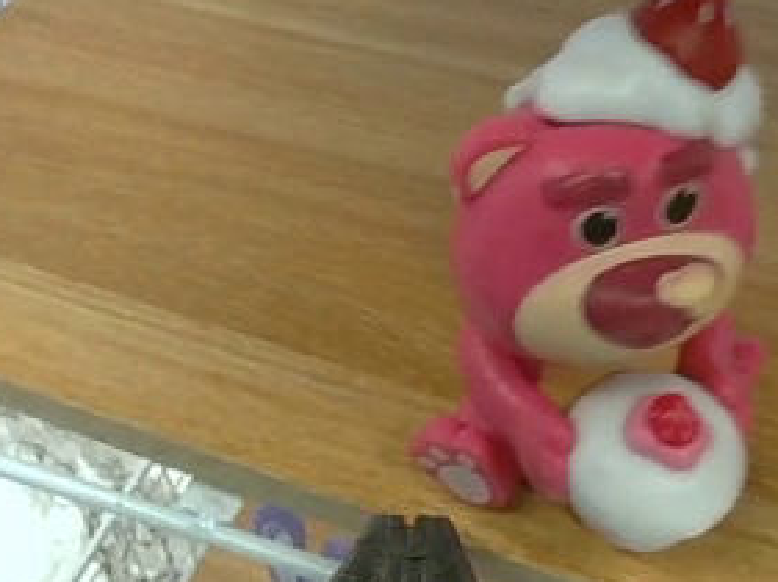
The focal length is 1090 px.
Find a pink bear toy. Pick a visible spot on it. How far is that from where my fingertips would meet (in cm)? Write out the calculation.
Where the fingertips would meet: pixel (411, 546), depth ≈ 14.9 cm
Pink bear toy: pixel (604, 200), depth ≈ 11.2 cm
Forward = object depth - fingertip depth = 11.2 - 14.9 = -3.7 cm
Right of the fingertips ≈ 2.1 cm
Down from the fingertips ≈ -4.0 cm
Distance = sqrt(forward^2 + right^2 + down^2) = sqrt((-3.7)^2 + 2.1^2 + (-4.0)^2) = 5.8 cm
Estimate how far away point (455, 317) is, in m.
0.173
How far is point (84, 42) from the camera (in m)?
0.219
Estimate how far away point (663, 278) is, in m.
0.116
